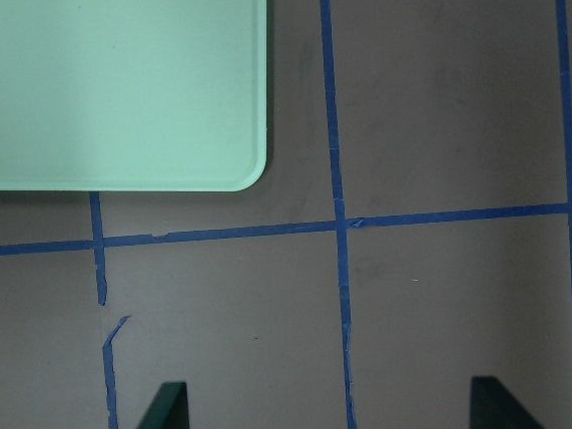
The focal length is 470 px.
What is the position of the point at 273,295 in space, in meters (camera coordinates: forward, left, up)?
(0.477, 0.012, -0.083)

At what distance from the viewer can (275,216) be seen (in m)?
0.474

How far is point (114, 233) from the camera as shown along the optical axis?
1.547ft

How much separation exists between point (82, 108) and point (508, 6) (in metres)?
0.438

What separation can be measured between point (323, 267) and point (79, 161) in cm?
26.6

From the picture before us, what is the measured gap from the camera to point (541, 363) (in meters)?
0.484

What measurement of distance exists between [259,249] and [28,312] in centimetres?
24.4

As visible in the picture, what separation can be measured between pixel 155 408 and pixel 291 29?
1.369 feet

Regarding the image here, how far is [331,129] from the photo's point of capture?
47.2cm

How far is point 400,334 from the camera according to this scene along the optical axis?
0.481 meters

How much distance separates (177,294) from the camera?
47.6 cm

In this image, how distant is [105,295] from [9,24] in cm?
28.2

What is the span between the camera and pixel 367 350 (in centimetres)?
48.1

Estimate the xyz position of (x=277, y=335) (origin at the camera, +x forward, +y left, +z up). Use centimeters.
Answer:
(47.9, 0.8, -12.5)

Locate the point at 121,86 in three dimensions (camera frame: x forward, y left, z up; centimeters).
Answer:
(46.4, 16.2, 12.6)

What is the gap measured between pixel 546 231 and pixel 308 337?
0.271 metres

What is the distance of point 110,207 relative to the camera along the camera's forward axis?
47.0 centimetres

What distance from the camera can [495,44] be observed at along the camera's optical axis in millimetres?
470
